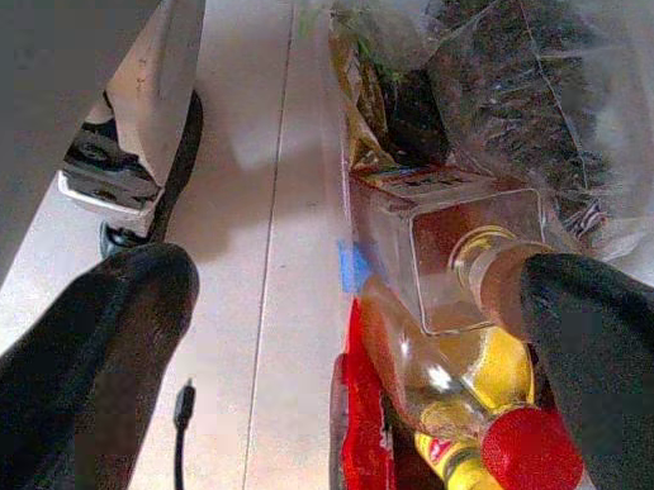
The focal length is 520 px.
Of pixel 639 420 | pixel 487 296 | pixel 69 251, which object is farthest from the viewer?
pixel 69 251

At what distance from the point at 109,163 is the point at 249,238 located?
322 millimetres

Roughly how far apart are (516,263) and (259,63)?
52.2 centimetres

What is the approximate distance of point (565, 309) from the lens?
0.088 m

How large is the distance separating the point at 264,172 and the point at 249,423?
1.023 feet

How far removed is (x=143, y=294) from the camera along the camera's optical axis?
0.249 ft

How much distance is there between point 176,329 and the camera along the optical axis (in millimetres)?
93

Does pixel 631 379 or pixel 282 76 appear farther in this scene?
pixel 282 76

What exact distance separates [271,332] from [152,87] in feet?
1.482

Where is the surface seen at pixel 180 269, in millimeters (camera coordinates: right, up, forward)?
(-27, -4, 92)

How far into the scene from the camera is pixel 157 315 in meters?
0.082

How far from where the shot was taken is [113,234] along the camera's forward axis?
0.543 meters

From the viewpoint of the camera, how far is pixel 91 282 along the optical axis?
74 mm

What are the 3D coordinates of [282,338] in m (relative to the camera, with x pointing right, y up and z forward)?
(-0.056, -0.114, 0.629)

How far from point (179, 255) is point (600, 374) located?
7.2 centimetres

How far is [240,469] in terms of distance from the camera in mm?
657

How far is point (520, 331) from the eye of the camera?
108 mm

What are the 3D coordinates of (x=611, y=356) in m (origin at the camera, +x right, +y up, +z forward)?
(0.042, -0.016, 0.078)

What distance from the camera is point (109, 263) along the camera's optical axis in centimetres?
7.9

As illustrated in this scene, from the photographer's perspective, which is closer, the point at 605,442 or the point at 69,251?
the point at 605,442

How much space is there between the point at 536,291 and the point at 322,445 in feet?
2.031

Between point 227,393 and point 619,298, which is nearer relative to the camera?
point 619,298

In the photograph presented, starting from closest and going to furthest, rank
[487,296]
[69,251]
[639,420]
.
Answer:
[639,420] < [487,296] < [69,251]
